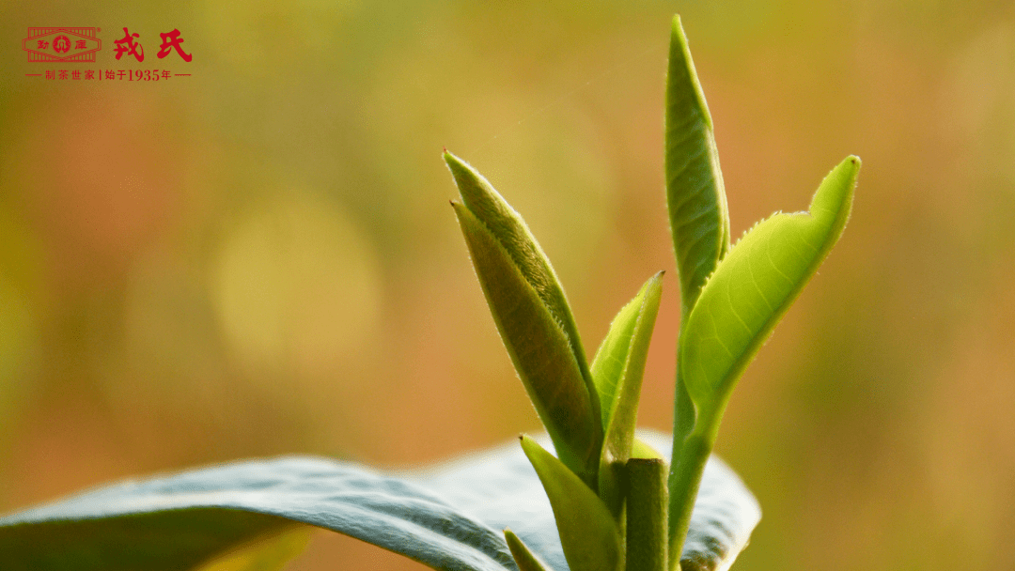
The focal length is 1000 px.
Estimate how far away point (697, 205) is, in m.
0.076
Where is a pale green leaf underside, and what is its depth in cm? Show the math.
Location: (693, 175)
Edge pixels: (678, 16), (686, 315)
Apparent span = sqrt((686 - 678)^2 + (315 - 16)^2) = 299 px
Actual span ≈ 2.3 cm
Distance from the camera = focal length * actual span / apparent span = 1000 * 2.3 / 299 = 7.7 cm
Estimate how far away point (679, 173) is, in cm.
7.6
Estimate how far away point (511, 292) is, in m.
0.069
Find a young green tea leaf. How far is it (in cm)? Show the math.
Location: (533, 320)
Edge pixels: (447, 153), (597, 476)
Apparent span = sqrt((597 - 447)^2 + (476 - 153)^2) = 356 px
Actual span ≈ 2.5 cm
Distance from the camera = focal length * actual span / apparent span = 1000 * 2.5 / 356 = 7.0 cm
